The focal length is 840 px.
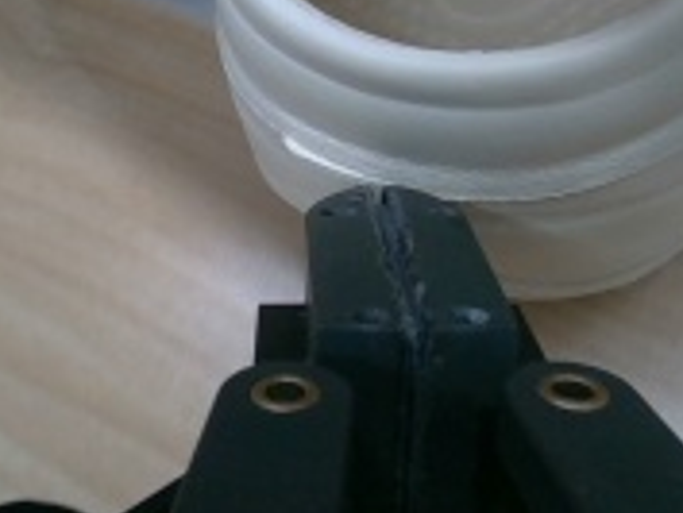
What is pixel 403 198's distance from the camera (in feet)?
0.32

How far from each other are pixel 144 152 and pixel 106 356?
0.146 feet

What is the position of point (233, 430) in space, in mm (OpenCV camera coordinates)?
(-9, 14, 69)

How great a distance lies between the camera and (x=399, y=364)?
0.08 meters

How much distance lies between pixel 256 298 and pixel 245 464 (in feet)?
0.30

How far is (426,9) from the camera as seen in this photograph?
0.12 metres

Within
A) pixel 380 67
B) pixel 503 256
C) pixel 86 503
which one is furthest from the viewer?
pixel 86 503

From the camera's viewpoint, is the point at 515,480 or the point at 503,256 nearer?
the point at 515,480

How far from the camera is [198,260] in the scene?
0.16 meters

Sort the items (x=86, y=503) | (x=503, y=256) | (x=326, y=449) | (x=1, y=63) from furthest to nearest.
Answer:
(x=1, y=63) → (x=86, y=503) → (x=503, y=256) → (x=326, y=449)

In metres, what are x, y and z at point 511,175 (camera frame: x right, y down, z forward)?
(0.019, -0.009, 0.094)

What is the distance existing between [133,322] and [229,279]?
0.02 m

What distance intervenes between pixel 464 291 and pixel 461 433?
14mm

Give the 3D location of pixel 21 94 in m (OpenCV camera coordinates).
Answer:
(-0.073, -0.037, 0.187)

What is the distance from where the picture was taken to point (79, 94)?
183 mm

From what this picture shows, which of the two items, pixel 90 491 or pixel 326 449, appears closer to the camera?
pixel 326 449

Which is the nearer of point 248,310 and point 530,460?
point 530,460

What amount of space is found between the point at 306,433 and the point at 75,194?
0.12m

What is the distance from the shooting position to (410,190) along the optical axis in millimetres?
100

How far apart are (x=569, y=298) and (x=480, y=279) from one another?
67 millimetres

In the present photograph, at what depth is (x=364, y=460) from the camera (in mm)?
82

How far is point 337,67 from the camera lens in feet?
0.30

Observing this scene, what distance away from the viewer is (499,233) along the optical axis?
0.10 m
